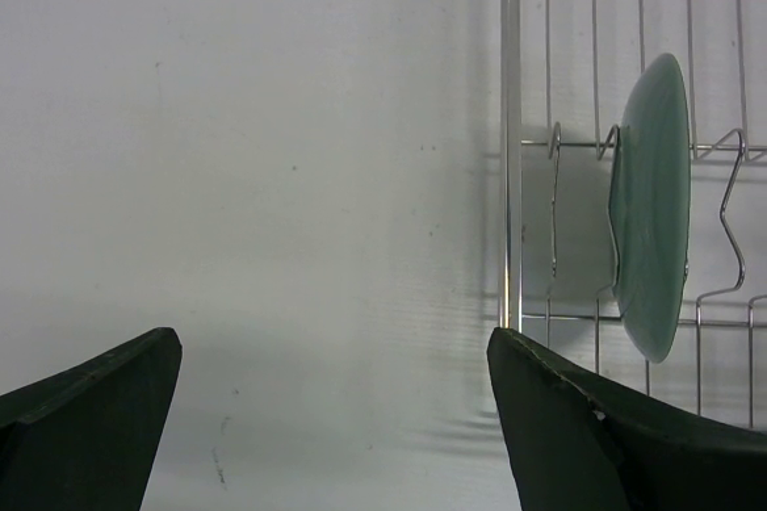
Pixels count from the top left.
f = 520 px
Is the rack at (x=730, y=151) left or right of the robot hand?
right
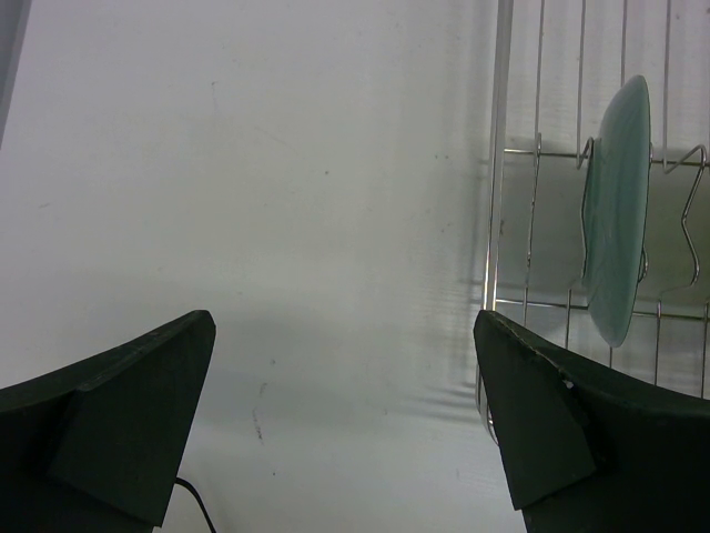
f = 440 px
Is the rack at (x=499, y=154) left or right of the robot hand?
right
